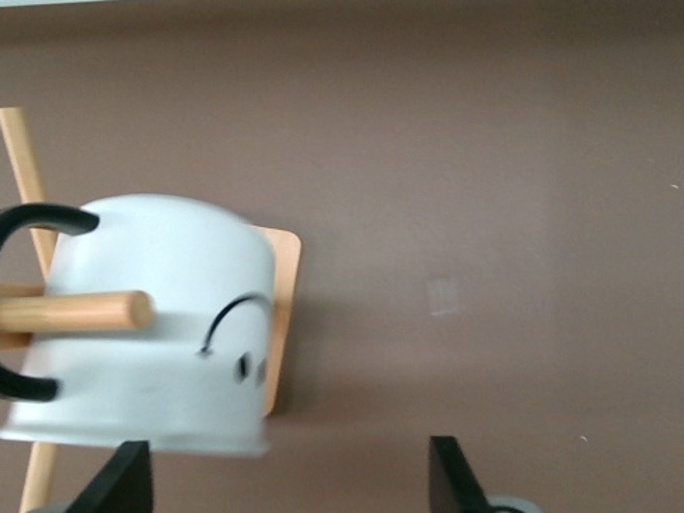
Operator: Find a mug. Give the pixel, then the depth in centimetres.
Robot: (175, 365), 16.9 centimeters
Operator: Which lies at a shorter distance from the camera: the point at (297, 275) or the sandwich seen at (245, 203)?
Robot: no sandwich visible
